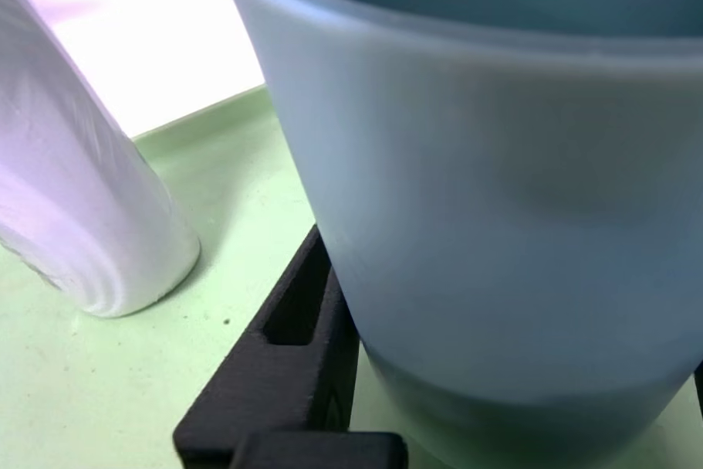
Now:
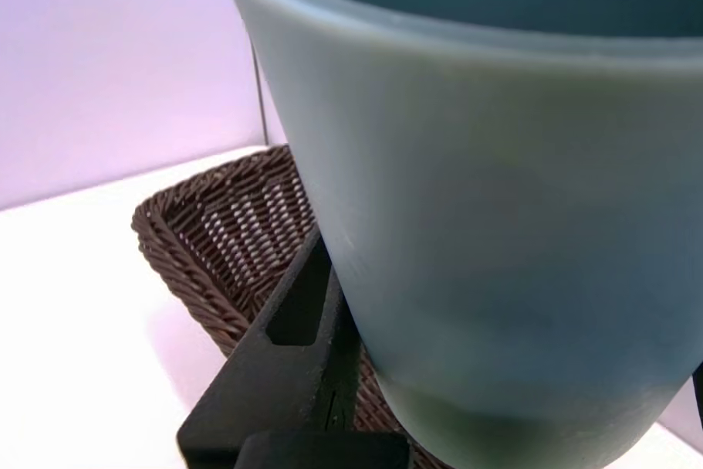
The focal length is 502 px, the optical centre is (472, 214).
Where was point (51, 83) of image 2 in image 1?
out of view
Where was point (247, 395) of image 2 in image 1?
on the gripper
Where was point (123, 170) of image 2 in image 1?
out of view
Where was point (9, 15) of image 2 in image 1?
out of view
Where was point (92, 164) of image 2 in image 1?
out of view
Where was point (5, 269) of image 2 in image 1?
out of view
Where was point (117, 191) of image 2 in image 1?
out of view
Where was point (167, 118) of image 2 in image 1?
out of view
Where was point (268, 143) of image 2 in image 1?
out of view
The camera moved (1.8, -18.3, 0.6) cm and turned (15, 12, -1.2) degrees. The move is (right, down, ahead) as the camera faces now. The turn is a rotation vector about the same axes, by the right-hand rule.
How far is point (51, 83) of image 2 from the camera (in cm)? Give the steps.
Same point in image 1: out of view, so can't triangulate
Depth by eye ≈ 43.1 cm
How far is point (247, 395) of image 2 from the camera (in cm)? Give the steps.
Same point in image 1: it moves with the camera, so can't triangulate
Depth by eye ≈ 7.0 cm
